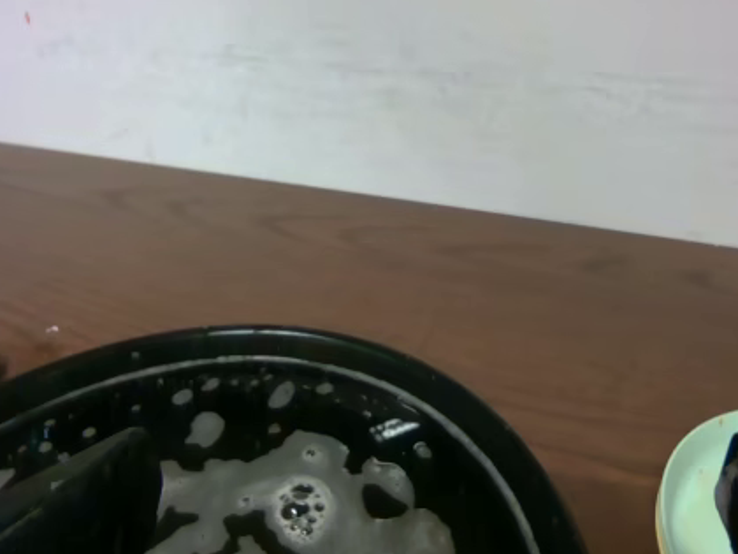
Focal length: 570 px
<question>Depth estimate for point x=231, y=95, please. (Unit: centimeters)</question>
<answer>roughly 65.4 cm</answer>
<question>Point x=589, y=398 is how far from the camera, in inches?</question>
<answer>roughly 13.9 in</answer>
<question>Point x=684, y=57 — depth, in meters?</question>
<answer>roughly 0.467 m</answer>
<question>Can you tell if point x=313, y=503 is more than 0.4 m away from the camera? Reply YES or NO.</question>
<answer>NO</answer>
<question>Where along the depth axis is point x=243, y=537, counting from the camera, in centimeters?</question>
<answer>roughly 27.7 cm</answer>
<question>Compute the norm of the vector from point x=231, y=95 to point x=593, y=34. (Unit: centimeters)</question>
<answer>roughly 39.0 cm</answer>
